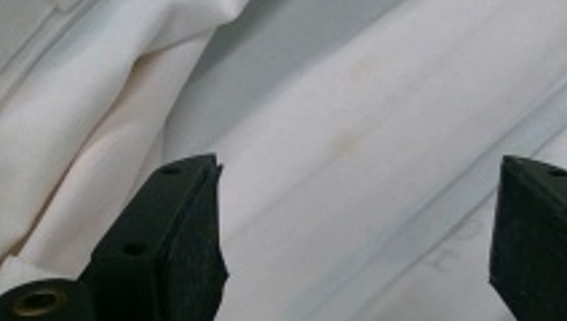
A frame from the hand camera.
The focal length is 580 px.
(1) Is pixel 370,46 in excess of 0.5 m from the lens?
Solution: nope
